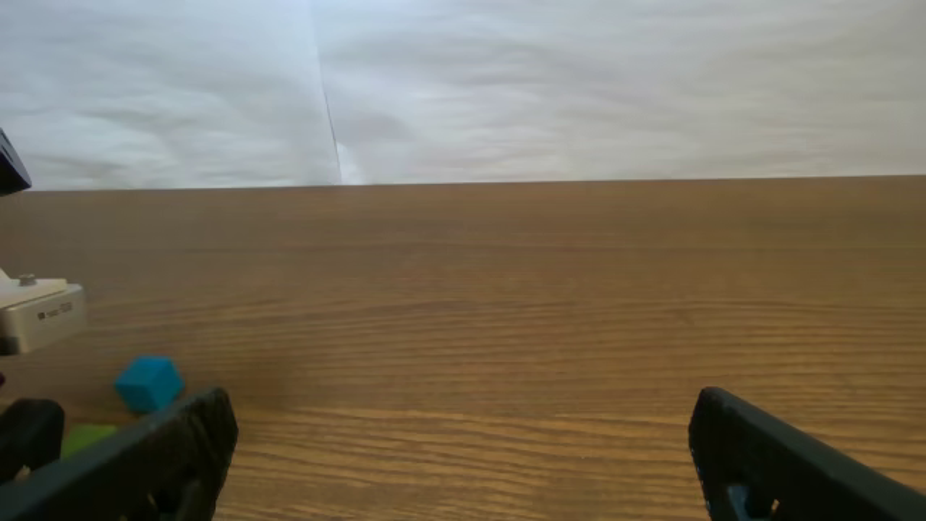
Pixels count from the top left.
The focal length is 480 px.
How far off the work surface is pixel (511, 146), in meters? 0.050m
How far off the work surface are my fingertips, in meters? 0.172m
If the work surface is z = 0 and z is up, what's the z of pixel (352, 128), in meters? 0.080m
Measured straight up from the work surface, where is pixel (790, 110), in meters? 0.087m
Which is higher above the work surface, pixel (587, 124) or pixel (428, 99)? pixel (428, 99)
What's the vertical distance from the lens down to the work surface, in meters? 0.251m
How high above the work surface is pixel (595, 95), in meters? 0.110m
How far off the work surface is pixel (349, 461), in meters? 0.000m
